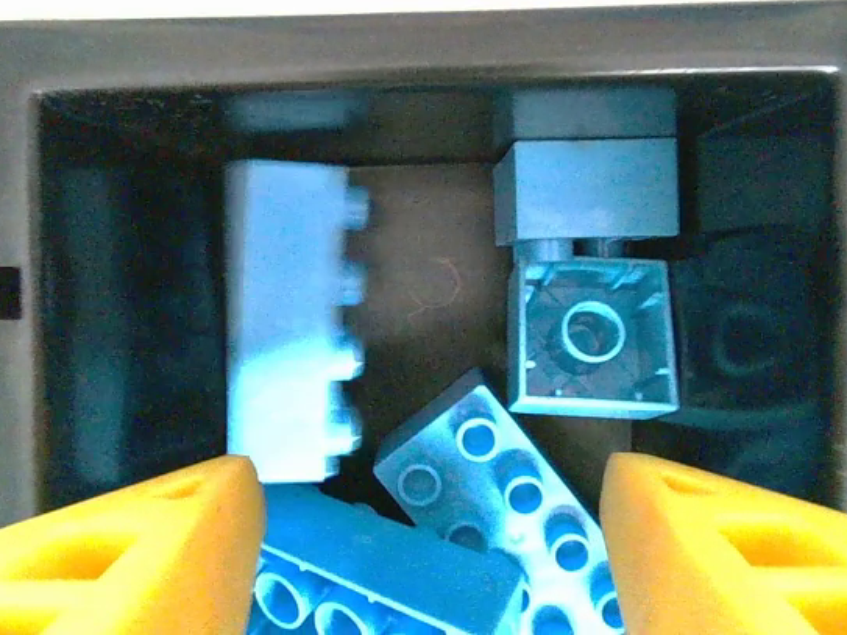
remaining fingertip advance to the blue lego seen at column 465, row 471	1.2 in.
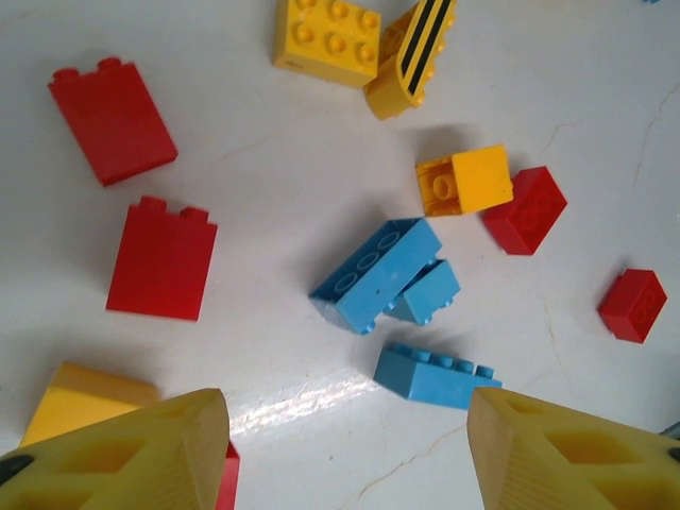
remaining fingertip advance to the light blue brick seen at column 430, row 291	4.3 in.
